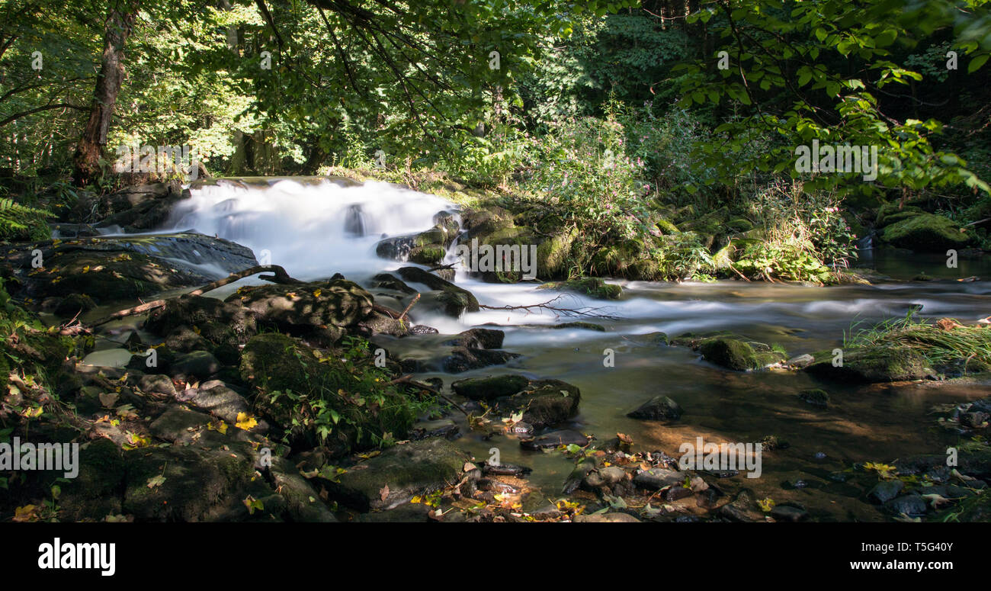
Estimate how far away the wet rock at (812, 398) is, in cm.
556.6
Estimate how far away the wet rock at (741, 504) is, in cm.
347.7
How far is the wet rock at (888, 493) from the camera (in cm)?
367.0
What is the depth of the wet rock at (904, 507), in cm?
348.9
